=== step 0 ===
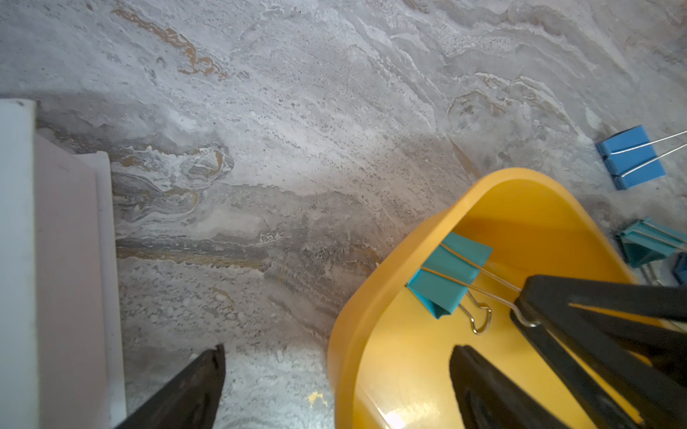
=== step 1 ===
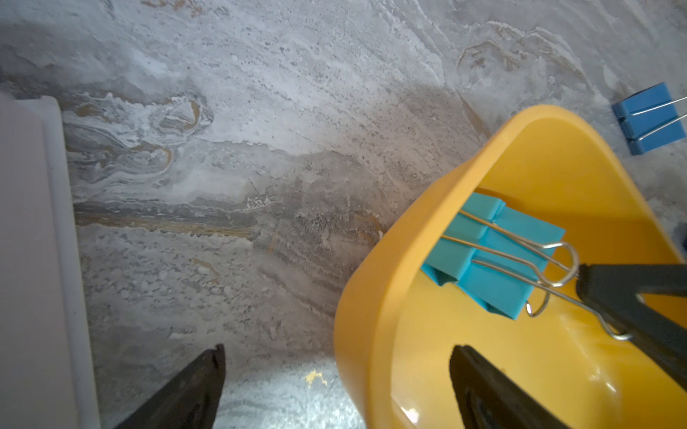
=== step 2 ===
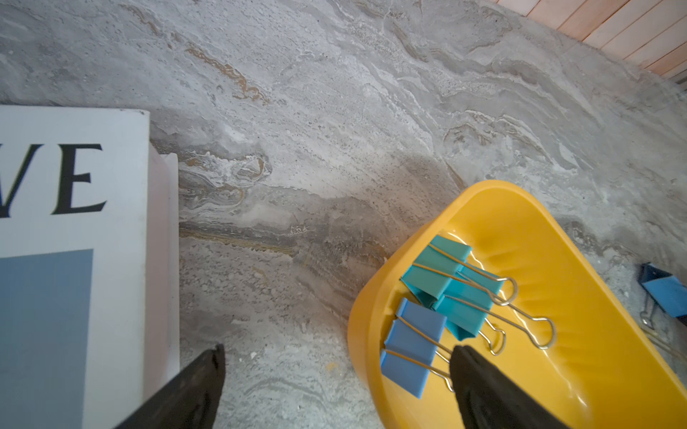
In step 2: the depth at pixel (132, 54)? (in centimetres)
16.9 cm.
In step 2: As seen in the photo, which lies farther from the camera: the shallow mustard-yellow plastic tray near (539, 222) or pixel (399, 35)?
Pixel (399, 35).
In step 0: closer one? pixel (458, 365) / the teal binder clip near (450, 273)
Pixel (458, 365).
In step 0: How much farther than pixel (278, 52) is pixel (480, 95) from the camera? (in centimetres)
4.3 cm.
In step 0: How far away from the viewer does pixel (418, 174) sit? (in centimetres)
17.6 cm.
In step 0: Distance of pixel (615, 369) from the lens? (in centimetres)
8.6 cm.
